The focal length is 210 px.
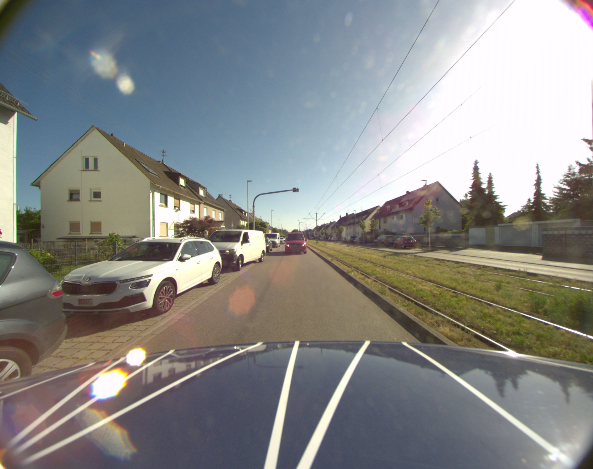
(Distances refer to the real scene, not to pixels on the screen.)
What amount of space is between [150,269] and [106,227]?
18.2 meters

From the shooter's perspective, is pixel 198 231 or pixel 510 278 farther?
pixel 198 231

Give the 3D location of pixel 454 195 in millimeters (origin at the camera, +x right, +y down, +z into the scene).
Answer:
(30066, -7843, 40067)

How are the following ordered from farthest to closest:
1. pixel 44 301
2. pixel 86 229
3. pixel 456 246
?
pixel 456 246 > pixel 86 229 > pixel 44 301

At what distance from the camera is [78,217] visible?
17106mm

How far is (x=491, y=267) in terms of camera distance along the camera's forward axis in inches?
430

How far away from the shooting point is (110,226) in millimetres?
17192

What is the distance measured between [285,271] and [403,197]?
5171cm

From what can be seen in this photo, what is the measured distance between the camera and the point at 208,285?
21.4 ft

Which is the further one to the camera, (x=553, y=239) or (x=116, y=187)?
(x=116, y=187)

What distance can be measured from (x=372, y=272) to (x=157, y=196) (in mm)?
18669

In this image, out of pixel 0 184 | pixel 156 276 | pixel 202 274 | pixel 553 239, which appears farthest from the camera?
pixel 553 239

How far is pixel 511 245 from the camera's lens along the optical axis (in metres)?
20.7

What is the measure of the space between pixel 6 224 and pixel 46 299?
1125 cm

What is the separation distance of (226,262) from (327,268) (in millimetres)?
4934

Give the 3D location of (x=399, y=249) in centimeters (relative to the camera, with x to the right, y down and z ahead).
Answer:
(1258, 156, 2578)

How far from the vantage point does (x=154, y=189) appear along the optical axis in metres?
17.9

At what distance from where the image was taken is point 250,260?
1081cm

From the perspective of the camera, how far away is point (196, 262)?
5.72 meters

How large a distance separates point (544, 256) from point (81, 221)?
34.8 meters

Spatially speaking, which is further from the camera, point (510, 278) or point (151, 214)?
point (151, 214)

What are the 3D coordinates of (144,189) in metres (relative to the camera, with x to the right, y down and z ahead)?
(-12.65, -3.90, 17.24)

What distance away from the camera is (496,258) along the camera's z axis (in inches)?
581
